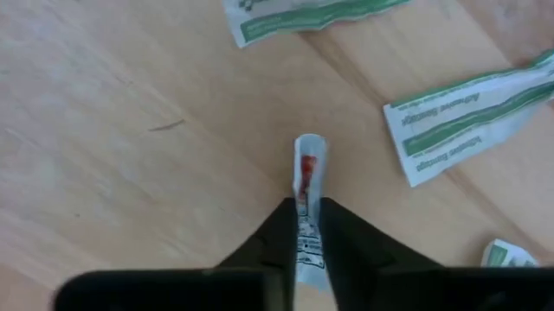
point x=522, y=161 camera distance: 11.6 cm.
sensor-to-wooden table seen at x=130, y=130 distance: 10.0 cm.
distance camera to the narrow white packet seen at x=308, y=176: 10.8 cm.
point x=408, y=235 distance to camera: 12.0 cm.
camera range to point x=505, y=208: 12.0 cm.
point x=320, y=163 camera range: 10.8 cm.
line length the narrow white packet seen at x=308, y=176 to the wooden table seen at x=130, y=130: 6.8 cm.
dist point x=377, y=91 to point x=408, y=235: 6.3 cm.
